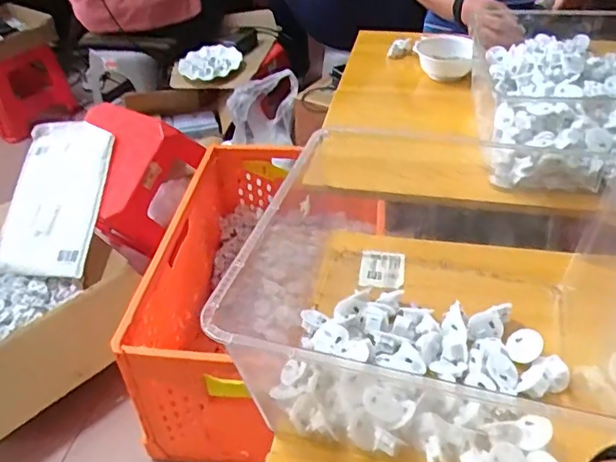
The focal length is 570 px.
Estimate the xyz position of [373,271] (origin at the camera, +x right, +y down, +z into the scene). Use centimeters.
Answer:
(7.4, 4.6, 64.1)

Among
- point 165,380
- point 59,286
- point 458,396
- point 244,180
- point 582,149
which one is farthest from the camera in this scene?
point 244,180

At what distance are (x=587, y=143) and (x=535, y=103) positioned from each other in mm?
88

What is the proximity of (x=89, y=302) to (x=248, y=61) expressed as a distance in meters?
0.855

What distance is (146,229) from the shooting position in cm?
121.7

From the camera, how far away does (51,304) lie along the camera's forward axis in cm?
112.9

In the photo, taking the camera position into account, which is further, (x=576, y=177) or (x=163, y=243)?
(x=163, y=243)

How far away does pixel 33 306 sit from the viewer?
1.121 m

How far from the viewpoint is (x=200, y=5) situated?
1.713m

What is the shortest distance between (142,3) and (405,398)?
1358 millimetres

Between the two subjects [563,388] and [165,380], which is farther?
[165,380]

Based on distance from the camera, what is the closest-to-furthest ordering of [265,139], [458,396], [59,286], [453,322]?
[458,396] < [453,322] < [59,286] < [265,139]

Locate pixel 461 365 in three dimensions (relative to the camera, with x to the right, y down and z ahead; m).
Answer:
(0.138, 0.121, 0.513)

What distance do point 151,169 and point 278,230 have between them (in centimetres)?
32.8

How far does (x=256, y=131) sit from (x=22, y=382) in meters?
0.813

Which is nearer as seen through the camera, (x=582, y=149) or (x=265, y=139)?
(x=582, y=149)

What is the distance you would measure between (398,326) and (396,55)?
691 millimetres

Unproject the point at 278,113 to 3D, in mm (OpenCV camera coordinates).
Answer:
(-78, -314, 1521)

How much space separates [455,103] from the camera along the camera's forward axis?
1.056m

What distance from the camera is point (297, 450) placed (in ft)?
1.577

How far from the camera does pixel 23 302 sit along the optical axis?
1.126 meters

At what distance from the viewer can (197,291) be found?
4.028ft

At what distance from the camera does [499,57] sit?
82.7 centimetres
